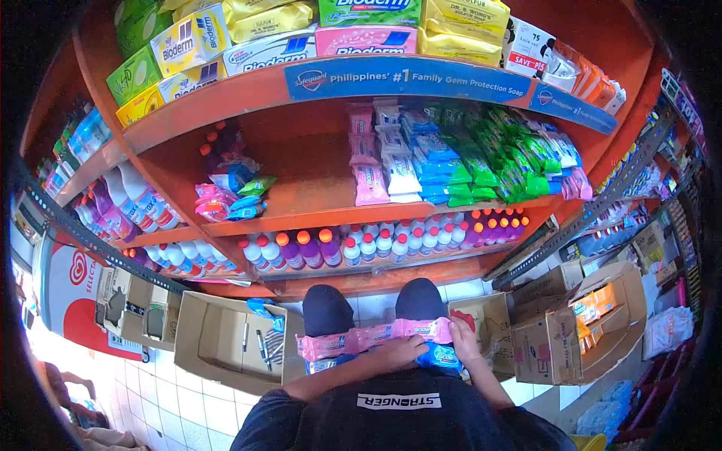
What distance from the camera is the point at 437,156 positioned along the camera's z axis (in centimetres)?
39.8

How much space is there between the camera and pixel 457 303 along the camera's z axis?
0.93 m

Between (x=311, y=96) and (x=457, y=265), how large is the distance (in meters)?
0.92

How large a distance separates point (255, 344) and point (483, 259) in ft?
3.50

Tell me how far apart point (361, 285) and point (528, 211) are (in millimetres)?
690

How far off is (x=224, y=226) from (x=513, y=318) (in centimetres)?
98.1

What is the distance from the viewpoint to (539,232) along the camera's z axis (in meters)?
0.61

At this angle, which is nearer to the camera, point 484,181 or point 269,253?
point 484,181

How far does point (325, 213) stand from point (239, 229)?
18.8 cm

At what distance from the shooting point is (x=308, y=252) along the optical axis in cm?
59.4

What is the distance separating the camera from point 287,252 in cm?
58.3

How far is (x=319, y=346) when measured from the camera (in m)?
0.45

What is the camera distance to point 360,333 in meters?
0.48

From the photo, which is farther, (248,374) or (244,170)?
(248,374)

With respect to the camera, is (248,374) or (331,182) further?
(248,374)

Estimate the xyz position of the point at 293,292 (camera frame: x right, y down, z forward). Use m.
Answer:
(-0.291, 0.271, 0.892)

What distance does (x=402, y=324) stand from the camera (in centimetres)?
50.8

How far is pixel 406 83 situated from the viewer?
21.0 cm

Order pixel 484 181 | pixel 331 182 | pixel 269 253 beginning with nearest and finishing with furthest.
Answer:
pixel 484 181
pixel 331 182
pixel 269 253

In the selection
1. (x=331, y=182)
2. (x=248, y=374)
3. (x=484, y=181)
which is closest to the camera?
(x=484, y=181)

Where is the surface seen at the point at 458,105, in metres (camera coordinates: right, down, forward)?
(0.251, -0.324, 0.516)

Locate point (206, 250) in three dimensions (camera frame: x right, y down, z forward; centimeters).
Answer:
(-44.4, 6.6, 53.5)

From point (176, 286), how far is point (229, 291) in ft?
0.86
